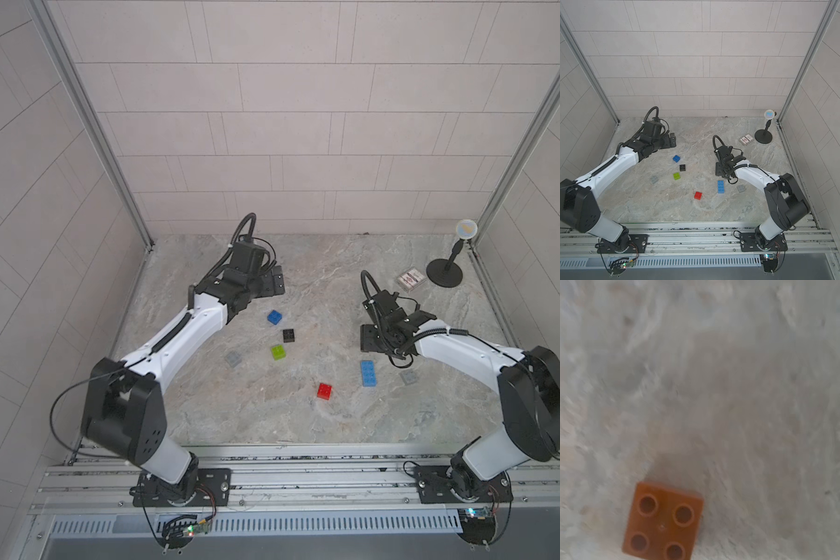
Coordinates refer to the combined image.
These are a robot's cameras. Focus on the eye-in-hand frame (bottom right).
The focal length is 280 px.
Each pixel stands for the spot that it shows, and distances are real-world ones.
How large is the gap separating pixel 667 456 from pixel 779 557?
7.6 centimetres

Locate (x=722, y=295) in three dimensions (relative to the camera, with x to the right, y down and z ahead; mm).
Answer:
(11, -59, 158)

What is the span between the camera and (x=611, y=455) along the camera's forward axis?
0.15 m

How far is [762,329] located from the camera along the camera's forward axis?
0.16 m

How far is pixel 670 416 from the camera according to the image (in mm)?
150

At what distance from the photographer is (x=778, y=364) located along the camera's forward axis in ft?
0.51

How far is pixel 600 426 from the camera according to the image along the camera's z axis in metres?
0.15

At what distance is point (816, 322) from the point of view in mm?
157

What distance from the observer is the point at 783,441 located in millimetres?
150

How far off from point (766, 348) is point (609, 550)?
128mm

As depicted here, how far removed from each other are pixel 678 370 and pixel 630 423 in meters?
0.04

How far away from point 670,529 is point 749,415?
0.07 m

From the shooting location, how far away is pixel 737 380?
15.3 centimetres

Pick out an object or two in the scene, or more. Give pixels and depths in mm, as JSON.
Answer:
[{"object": "orange brick", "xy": [662, 525], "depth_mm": 125}]

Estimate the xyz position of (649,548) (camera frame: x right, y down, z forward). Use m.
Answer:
(-0.023, 0.055, 0.123)
